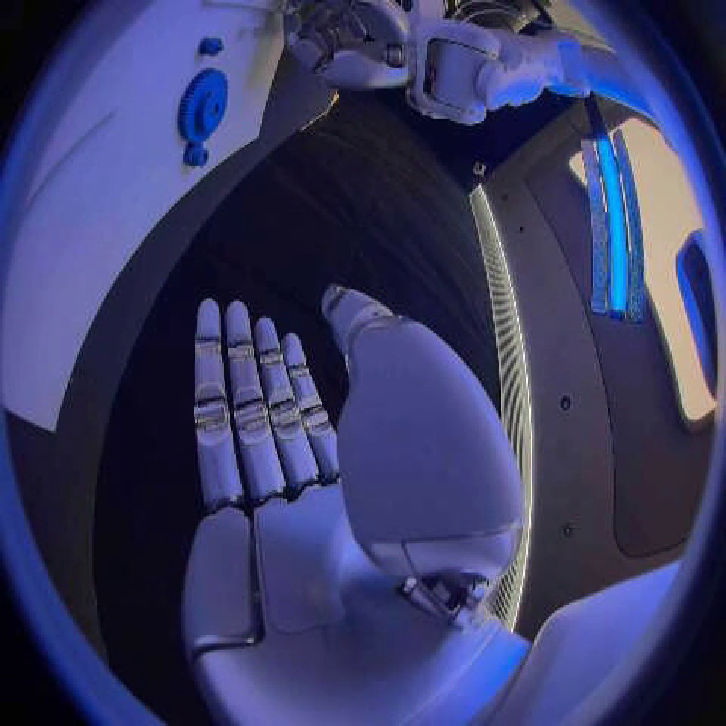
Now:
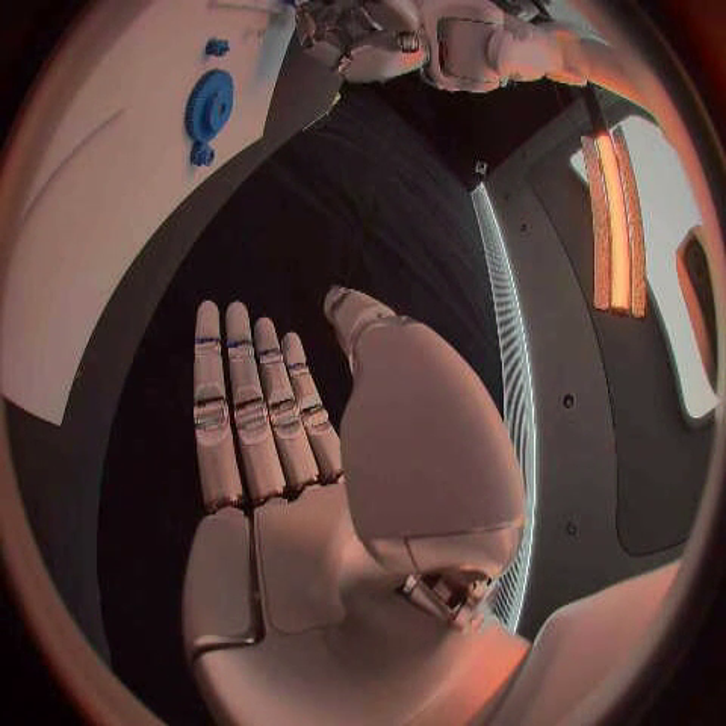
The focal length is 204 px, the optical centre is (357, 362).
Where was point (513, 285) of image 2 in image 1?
[510, 285]
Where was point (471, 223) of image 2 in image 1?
[468, 224]
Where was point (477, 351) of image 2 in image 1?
[474, 352]
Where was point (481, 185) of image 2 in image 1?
[480, 186]
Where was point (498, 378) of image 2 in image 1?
[495, 379]
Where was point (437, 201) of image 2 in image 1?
[435, 202]
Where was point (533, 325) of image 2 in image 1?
[530, 327]
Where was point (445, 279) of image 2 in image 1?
[443, 279]
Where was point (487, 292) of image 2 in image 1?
[484, 292]
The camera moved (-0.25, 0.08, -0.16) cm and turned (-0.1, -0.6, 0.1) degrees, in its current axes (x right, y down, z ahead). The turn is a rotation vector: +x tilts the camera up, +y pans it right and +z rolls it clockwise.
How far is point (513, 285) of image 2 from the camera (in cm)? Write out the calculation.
In image 1: (510, 285)
Lens distortion: too large to triangulate
Estimated depth ~ 149.2 cm
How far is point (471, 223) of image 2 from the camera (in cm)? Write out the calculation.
In image 1: (468, 224)
Lens distortion: too large to triangulate
Estimated depth ~ 173.5 cm
